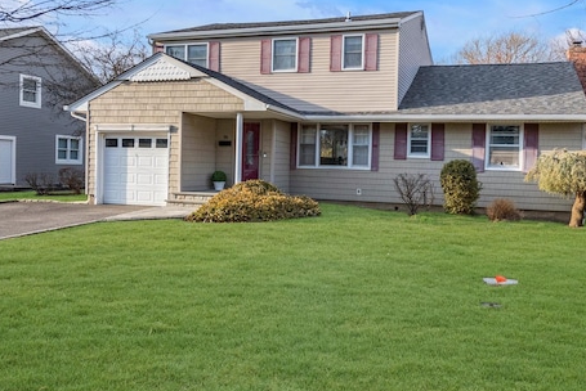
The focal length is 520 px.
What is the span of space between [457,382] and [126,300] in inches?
142

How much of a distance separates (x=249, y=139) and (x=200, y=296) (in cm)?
1118

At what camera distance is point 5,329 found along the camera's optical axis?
4801 millimetres

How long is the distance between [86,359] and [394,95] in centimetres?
1338

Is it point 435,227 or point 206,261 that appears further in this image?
point 435,227

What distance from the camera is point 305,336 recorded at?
14.8 ft

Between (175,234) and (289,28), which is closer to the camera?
(175,234)

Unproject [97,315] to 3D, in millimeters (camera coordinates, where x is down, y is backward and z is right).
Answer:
(1149, -5148, -1854)

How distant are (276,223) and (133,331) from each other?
6.74 meters

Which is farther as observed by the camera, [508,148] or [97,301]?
[508,148]

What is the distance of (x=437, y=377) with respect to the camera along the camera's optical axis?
361cm

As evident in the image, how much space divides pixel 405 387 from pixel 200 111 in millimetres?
12447

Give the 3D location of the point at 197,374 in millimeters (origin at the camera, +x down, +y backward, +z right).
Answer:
(1273, -3759, -669)

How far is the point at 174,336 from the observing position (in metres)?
4.56

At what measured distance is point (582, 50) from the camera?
669 inches

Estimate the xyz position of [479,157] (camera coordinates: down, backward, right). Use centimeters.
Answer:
(-113, -1507, 554)

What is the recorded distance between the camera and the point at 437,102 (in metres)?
16.0

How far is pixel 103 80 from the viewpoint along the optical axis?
27.8 meters

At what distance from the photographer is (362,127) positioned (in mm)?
16471

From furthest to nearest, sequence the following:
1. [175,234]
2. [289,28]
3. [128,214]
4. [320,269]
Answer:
[289,28] > [128,214] > [175,234] > [320,269]

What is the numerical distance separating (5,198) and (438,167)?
1418 cm

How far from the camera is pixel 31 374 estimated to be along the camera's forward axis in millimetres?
3837

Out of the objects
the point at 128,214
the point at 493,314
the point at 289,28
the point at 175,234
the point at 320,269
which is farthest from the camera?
the point at 289,28
